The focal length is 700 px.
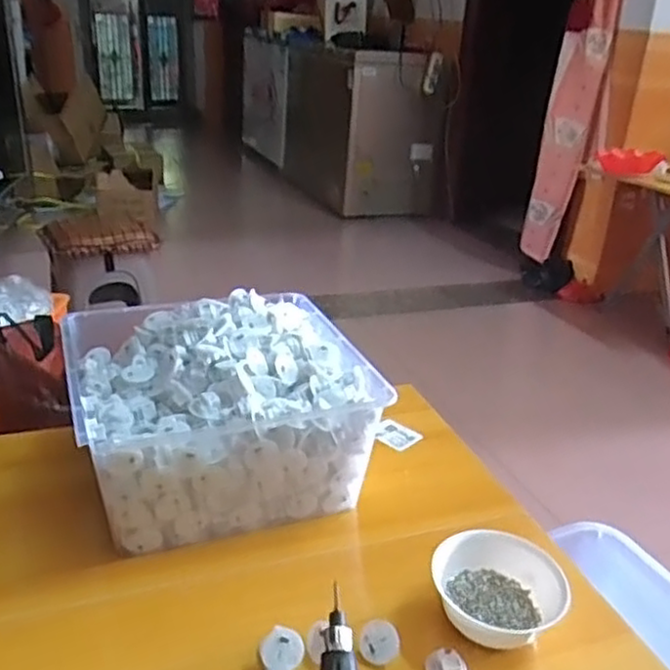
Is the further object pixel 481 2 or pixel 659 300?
pixel 481 2

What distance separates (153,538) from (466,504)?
338 millimetres

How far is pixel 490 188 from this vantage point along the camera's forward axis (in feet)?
9.33

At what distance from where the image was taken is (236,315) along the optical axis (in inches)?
30.83

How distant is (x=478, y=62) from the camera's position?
2.72m

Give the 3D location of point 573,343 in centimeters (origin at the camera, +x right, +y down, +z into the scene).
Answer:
(77.7, 2.7, 228.0)

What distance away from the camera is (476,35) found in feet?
8.86

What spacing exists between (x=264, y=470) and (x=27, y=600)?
0.24 m

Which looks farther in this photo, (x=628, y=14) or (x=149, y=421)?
(x=628, y=14)

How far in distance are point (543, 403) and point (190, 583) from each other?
1.59 metres

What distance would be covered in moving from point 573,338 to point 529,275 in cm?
39.5

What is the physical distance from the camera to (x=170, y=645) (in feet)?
2.04

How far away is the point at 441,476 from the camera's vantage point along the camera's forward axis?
0.82 m

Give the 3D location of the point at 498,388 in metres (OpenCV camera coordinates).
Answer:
(0.515, 0.167, 2.205)

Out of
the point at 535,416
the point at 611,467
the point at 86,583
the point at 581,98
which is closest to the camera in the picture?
the point at 86,583

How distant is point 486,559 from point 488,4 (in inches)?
96.13

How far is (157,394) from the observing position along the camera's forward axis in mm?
721

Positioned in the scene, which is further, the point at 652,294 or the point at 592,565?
the point at 652,294

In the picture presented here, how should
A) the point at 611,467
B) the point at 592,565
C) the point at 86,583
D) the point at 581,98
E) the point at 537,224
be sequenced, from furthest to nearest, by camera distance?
the point at 537,224
the point at 581,98
the point at 611,467
the point at 592,565
the point at 86,583

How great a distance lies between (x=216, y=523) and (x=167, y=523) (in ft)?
0.17

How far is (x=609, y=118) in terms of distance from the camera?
2277 millimetres

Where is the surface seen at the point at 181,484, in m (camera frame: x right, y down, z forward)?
(-0.140, 0.137, 0.640)

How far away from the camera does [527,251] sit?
8.566ft
